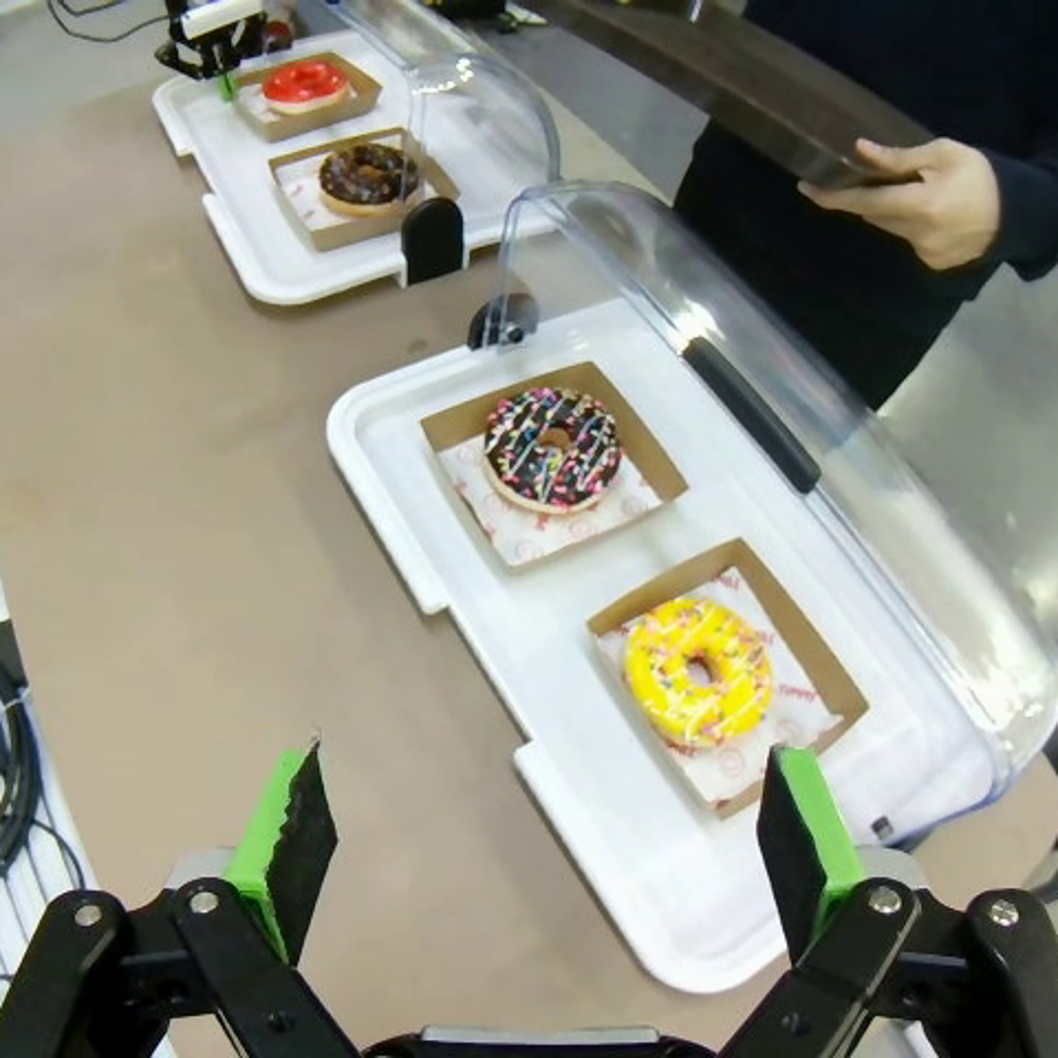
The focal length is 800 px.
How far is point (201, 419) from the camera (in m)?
0.551
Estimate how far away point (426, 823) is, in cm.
43.3
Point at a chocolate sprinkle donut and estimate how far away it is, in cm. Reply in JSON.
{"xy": [366, 175], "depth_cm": 66.8}
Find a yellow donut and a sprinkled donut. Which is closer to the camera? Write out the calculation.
Yellow donut: pixel (695, 715), depth ≈ 44.2 cm
Sprinkled donut: pixel (549, 441), depth ≈ 52.9 cm
Compare the depths: 44.2 < 52.9
Answer: yellow donut
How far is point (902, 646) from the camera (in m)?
0.517
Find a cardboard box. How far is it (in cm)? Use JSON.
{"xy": [274, 126], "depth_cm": 71.2}
